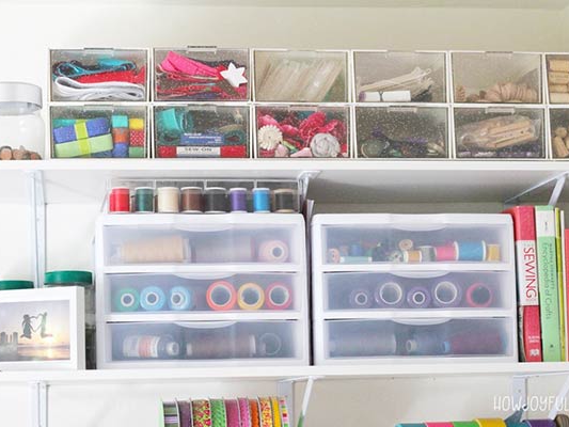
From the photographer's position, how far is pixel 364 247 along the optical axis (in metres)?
1.79

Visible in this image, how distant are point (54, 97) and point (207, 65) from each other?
0.27 meters

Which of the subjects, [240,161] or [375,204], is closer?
[240,161]

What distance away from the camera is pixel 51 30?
2.08 m

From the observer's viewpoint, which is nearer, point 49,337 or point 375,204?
point 49,337

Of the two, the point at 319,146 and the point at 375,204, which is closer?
the point at 319,146

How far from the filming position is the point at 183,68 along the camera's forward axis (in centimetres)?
178

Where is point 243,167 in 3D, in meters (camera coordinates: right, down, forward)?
(-0.07, -0.08, 1.72)

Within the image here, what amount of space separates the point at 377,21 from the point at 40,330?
3.09 feet

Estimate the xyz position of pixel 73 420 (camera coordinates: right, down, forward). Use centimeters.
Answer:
(-41, 40, 199)

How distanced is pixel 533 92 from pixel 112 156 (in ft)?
2.45

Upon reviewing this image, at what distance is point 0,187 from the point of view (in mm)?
1850

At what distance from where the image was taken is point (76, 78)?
1.77 meters

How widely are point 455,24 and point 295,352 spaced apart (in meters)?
0.82

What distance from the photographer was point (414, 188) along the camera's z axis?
193 cm

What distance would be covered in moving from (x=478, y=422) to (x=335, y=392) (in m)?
0.32

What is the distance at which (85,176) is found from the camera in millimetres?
1767

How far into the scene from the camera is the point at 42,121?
182 cm

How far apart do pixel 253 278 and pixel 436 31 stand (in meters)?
0.72

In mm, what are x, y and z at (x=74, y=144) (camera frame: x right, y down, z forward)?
(-356, -117, 1750)

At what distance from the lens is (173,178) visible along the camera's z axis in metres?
1.80
